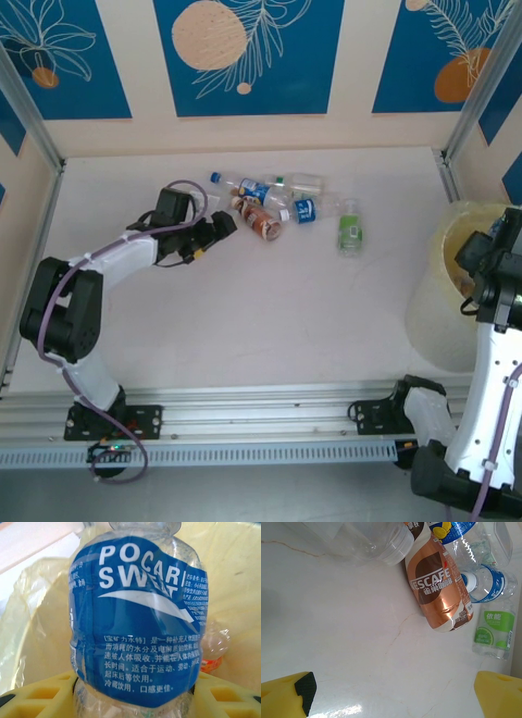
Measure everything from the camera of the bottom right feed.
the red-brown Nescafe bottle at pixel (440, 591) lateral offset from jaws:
right 5 centimetres
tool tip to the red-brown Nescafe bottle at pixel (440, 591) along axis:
10 centimetres
